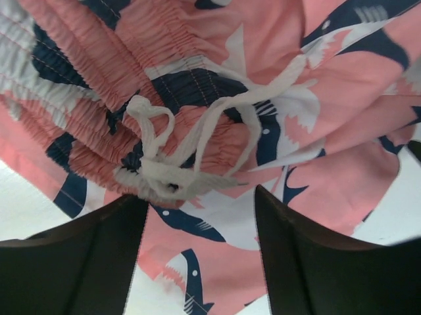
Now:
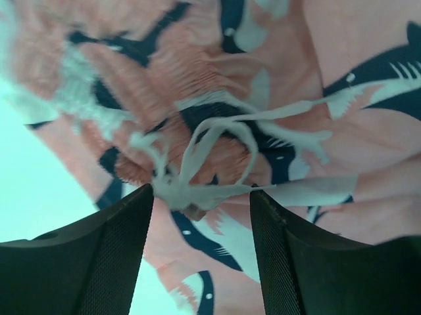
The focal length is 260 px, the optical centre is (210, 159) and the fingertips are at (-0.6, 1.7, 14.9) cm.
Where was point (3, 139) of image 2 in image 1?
out of view
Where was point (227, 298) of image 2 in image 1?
[212, 270]
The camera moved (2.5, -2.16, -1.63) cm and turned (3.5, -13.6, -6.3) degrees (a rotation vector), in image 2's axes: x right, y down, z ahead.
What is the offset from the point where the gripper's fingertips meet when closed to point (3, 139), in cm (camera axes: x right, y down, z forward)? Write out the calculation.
In image 1: out of view, so can't triangulate
Estimated depth ≈ 16.8 cm
Right of the camera ≈ -13.6 cm
Down from the camera ≈ -1.4 cm
From the fingertips = (right, down, depth) − fingertips = (-13.6, -1.4, 16.8) − (-0.6, 1.7, 14.9) = (-13.0, -3.1, 1.9) cm
Between the fingers? no
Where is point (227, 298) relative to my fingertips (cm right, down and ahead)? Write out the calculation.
In image 1: (212, 270)
Lens distortion: small
With the camera's turn undone = (212, 270) rotated by (-3.5, 13.6, 6.3) degrees = (262, 295)
Disparity in x = 262 − 227 = 35 px
Pixels from centre = 262 − 210 = 52 px
Depth = (focal length × move right − pixels from centre × move ahead) / disparity = (260 × 2.5 − 52 × (-1.63)) / 35 = (650 − (-84.76)) / 35 = 734.76 / 35 = 21.0 cm
Right of the camera = (x − centre x) × depth / focal length = (227 − 210) × 21.0 / 260 = 1.4 cm
Down from the camera = (y − centre y) × depth / focal length = (298 − 159) × 21.0 / 260 = 11.2 cm
From the fingertips = (right, down, depth) − fingertips = (1.4, 11.2, 21.0) − (-0.6, 1.7, 14.9) = (2.0, 9.5, 6.1) cm
Between the fingers? no
